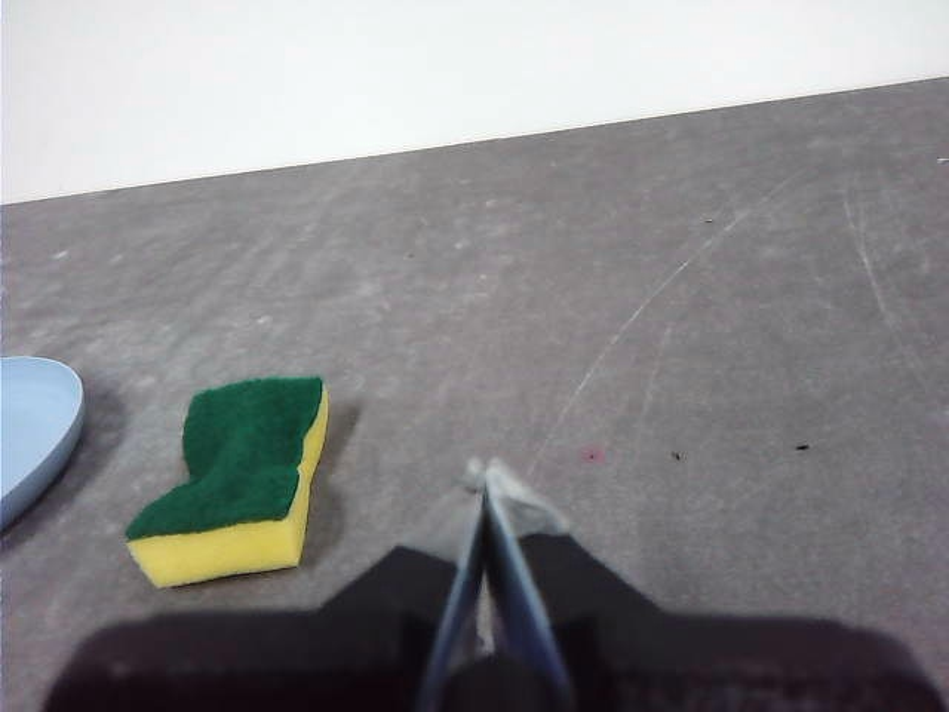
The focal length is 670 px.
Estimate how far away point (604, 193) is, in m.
0.57
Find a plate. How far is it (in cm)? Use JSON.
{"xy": [40, 393], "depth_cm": 41.0}
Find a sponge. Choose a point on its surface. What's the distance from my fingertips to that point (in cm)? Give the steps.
Where the fingertips would meet: at (485, 483), depth ≈ 13.4 cm
Sponge: at (255, 433), depth ≈ 30.4 cm
Ahead = object depth - fingertip depth = 30.4 - 13.4 = 17.0 cm
Right of the fingertips ≈ -10.4 cm
Down from the fingertips ≈ 1.0 cm
Total distance = √(ahead² + right² + down²) = √(17.0² + (-10.4)² + 1.0²) = 20.0 cm
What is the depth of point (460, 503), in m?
0.11
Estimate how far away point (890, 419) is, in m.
0.30
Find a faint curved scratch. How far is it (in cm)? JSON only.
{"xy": [700, 251], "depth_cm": 45.4}
